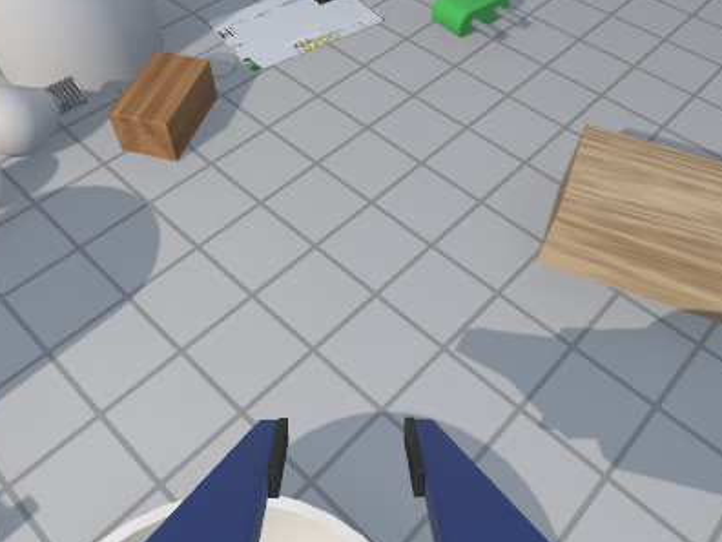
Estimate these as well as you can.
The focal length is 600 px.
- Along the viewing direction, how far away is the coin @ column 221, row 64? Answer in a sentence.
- The camera sees the coin @ column 221, row 64 at a depth of 31.3 centimeters.
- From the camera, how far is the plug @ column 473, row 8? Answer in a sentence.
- The image puts the plug @ column 473, row 8 at a depth of 32.4 centimeters.
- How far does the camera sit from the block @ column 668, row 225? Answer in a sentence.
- The scene depth at the block @ column 668, row 225 is 21.4 centimeters.
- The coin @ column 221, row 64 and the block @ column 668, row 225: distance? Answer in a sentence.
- In the real scene, the coin @ column 221, row 64 and the block @ column 668, row 225 are separated by 22.6 centimeters, point to point.
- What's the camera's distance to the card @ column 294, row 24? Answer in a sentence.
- The estimated depth of the card @ column 294, row 24 from the camera is 33.7 centimeters.
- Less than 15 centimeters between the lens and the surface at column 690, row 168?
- No.
